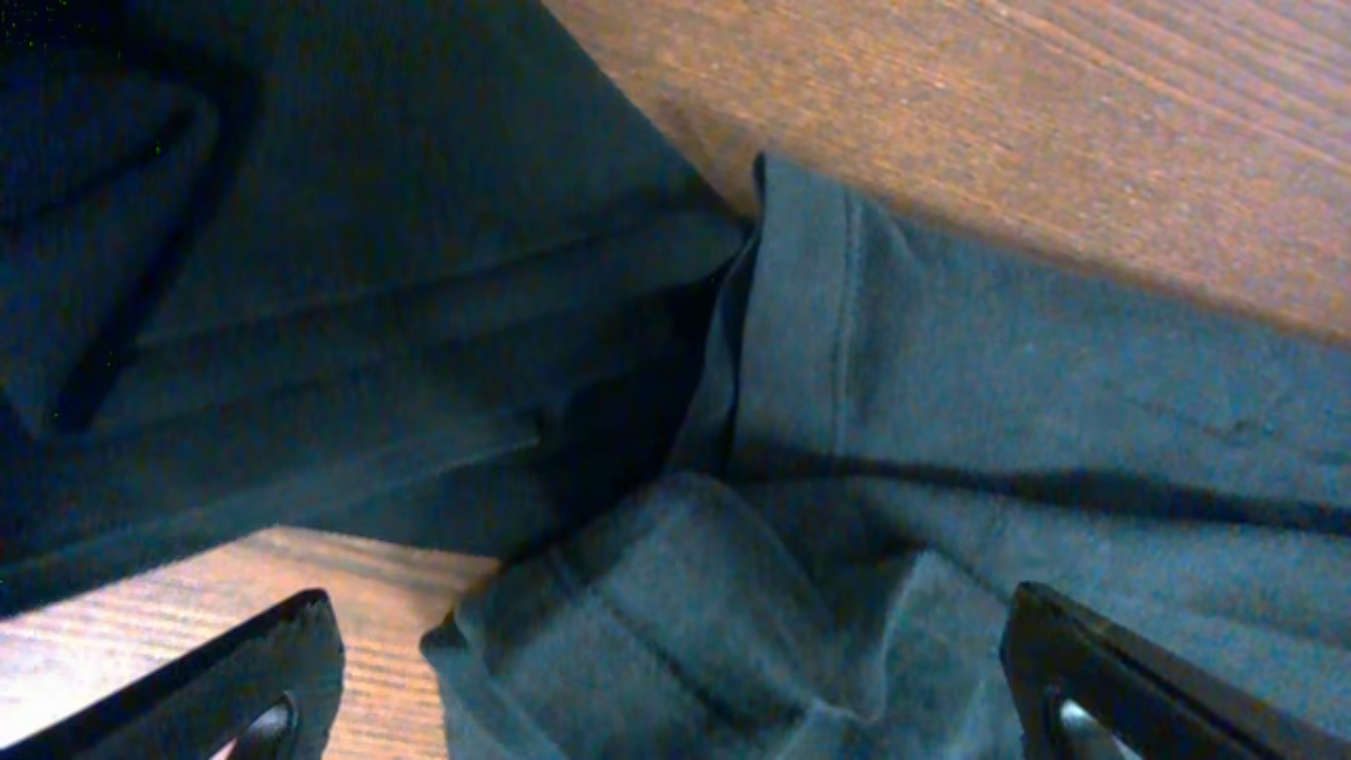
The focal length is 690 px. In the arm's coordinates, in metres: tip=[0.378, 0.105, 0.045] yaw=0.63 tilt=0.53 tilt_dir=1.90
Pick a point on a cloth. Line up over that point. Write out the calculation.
Cloth: at (982, 423)
Going straight down, the gripper lands at: (647, 581)
Offset right in the picture ~ 0.079 m
Offset up in the picture ~ 0.027 m
Picture right, in the arm's axes = (cos(yaw), sin(yaw)) = (cos(0.63), sin(0.63)) = (0.808, 0.589)
Picture up, in the arm's axes = (-sin(yaw), cos(yaw)) = (-0.589, 0.808)
Move = offset right * picture right + offset up * picture up = 0.079 * (0.808, 0.589) + 0.027 * (-0.589, 0.808) = (0.048, 0.068) m
Target = tip + move = (0.378, 0.105) + (0.048, 0.068) = (0.426, 0.173) m
Distance to move = sqrt(0.048**2 + 0.068**2) = 0.083 m
Lined up before moving (within 0.02 m)? 0.083 >= 0.02, so no
